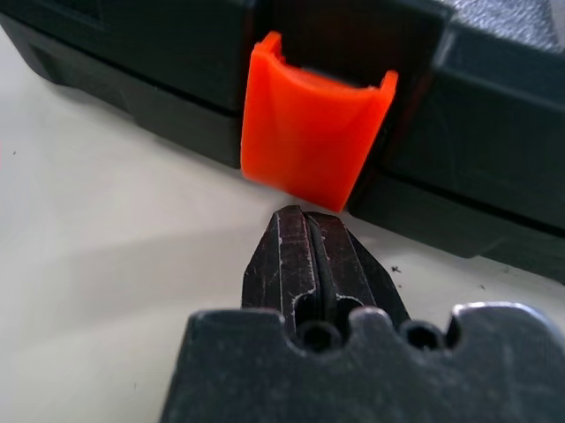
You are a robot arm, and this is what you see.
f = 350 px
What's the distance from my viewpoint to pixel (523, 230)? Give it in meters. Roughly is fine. Pixel (523, 230) sits about 0.07 m away.
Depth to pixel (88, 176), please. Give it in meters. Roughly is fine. Estimated at 0.11 m.
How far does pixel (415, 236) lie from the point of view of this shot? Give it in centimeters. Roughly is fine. Close to 9 cm.
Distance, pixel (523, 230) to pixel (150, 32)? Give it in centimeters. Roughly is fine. Close to 9 cm.
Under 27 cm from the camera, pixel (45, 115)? yes
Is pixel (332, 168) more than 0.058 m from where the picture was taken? yes
